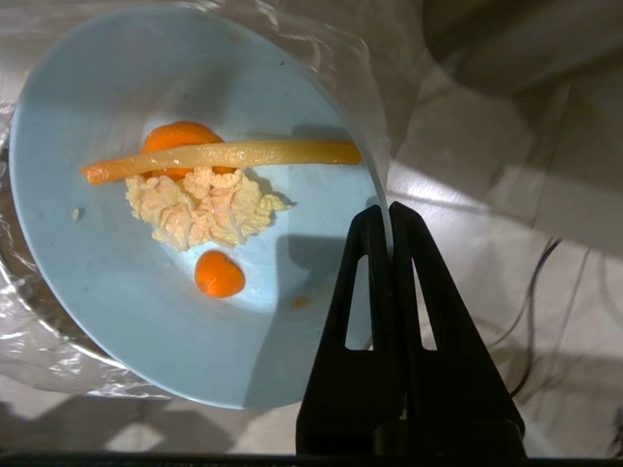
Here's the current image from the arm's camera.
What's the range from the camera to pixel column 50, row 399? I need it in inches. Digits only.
23.8
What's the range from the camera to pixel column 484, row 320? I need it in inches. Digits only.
25.4
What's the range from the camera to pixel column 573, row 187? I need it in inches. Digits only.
21.0
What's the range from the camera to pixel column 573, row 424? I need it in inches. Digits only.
27.1
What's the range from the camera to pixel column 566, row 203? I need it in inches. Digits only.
21.3
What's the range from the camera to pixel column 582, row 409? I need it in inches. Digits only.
27.0
